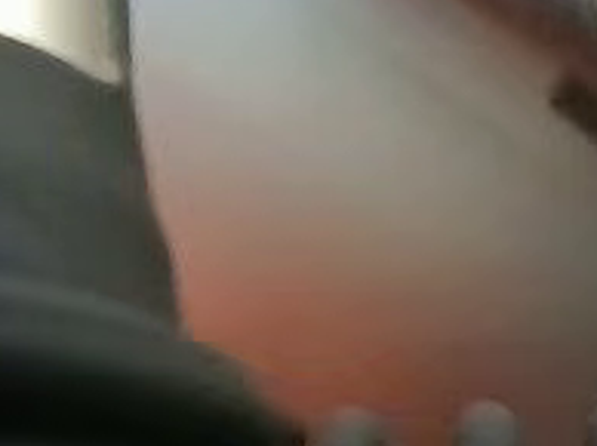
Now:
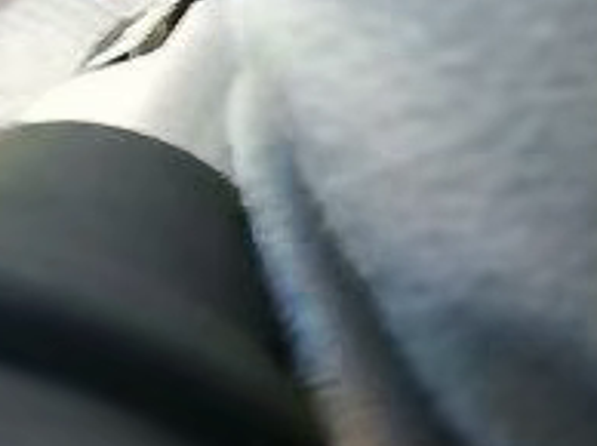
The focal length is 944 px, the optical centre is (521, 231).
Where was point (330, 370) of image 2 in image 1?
out of view
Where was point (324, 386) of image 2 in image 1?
out of view
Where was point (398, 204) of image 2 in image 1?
out of view
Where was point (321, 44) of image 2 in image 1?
out of view
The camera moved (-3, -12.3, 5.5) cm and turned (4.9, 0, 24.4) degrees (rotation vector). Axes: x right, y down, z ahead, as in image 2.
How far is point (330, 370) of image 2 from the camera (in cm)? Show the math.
Same point in image 1: out of view, so can't triangulate
Depth ≈ 6.2 cm
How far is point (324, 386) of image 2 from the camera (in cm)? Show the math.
Same point in image 1: out of view, so can't triangulate
Depth ≈ 6.1 cm
